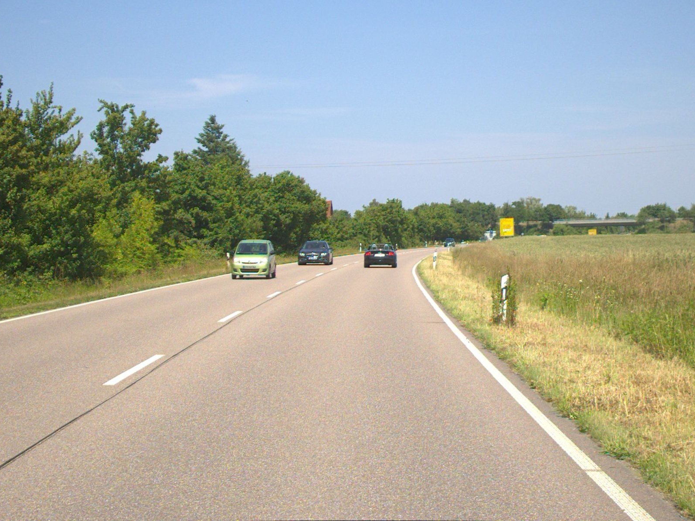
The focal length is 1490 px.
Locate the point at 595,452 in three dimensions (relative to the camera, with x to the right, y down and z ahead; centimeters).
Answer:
(179, 138, 1073)

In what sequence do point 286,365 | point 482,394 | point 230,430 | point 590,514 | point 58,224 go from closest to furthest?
1. point 590,514
2. point 230,430
3. point 482,394
4. point 286,365
5. point 58,224

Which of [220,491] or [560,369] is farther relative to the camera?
[560,369]

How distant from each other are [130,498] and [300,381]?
23.9 feet

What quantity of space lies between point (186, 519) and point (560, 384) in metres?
7.43

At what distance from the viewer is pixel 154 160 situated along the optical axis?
248ft

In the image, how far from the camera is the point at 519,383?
15.8 m

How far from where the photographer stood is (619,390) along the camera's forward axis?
47.5ft

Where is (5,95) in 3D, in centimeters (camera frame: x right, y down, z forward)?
(-1013, -487, 4415)

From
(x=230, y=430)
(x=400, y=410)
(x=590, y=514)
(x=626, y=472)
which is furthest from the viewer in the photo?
(x=400, y=410)

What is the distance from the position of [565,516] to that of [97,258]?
45.8 metres

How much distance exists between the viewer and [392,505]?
8580mm

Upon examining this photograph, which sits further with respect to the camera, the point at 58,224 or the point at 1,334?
the point at 58,224

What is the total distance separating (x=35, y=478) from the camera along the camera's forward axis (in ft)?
31.1

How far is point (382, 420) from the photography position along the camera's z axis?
12696mm

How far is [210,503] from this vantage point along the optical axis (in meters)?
8.69

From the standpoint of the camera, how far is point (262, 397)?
14359 millimetres

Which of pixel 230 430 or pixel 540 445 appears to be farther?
pixel 230 430

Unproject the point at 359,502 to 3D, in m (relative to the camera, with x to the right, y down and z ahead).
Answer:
(0.07, 1.40, 8.67)

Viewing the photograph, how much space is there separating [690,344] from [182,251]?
185 feet

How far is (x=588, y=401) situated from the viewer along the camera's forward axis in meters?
13.4

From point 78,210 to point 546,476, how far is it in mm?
43734

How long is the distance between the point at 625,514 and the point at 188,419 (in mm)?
5139
